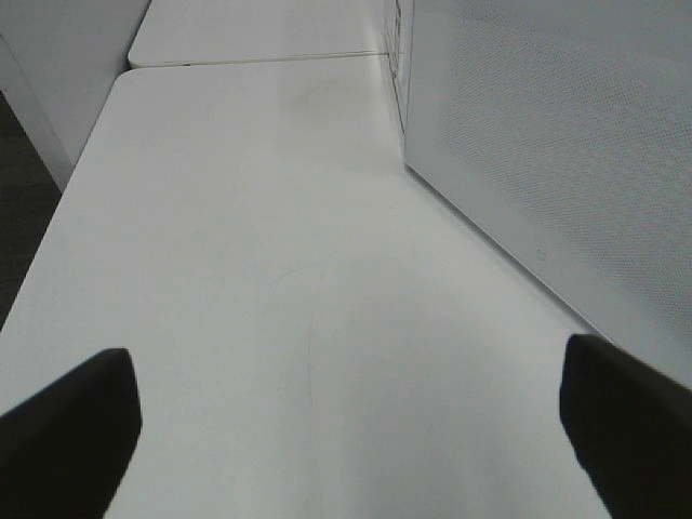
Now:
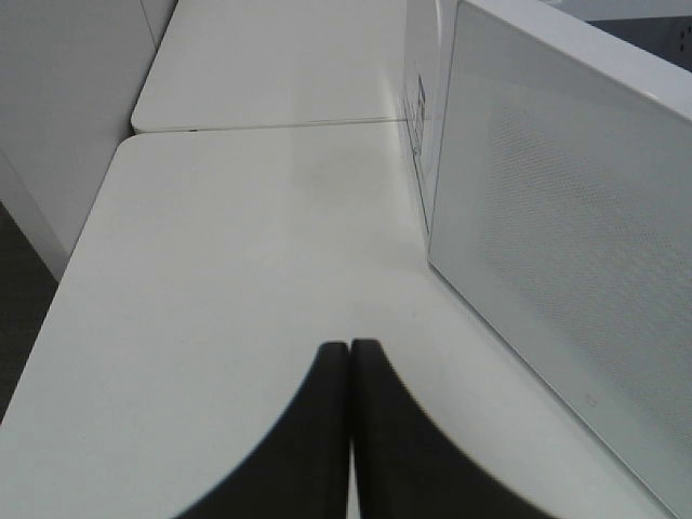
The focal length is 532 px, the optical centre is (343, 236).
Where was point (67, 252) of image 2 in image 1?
[71, 163]
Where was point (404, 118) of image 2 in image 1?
[386, 51]
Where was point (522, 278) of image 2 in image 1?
[483, 152]
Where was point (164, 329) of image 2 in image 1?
[163, 223]
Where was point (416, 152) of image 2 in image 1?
[395, 75]
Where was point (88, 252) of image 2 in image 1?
[90, 164]
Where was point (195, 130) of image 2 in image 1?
[188, 64]
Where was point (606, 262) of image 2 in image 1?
[547, 111]
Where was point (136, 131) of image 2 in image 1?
[133, 66]
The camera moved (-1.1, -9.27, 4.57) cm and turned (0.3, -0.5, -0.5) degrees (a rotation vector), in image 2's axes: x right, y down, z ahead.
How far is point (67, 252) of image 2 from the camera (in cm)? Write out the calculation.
In image 1: (71, 163)
Lens distortion: small
With the camera's turn undone = (71, 163) rotated by (-0.3, 0.5, 0.5) degrees = (78, 164)
Parallax in y = 164 - 252 = -88 px
Pixels from centre = 164 - 236 = -72 px
Depth = (focal length × move down - pixels from centre × move ahead) / parallax = (532 × (-9.27) - (-72) × 4.57) / (-88) = (-4931.64 - (-329.04)) / (-88) = -4602.6 / (-88) = 52.3 cm
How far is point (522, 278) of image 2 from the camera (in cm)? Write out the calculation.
In image 1: (483, 152)
Lens distortion: small
With the camera's turn undone = (483, 152) rotated by (-0.3, 0.5, 0.5) degrees = (489, 156)
Parallax in y = 156 - 278 = -122 px
Pixels from centre = 156 - 236 = -80 px
Depth = (focal length × move down - pixels from centre × move ahead) / parallax = (532 × (-9.27) - (-80) × 4.57) / (-122) = (-4931.64 - (-365.6)) / (-122) = -4566.04 / (-122) = 37.4 cm
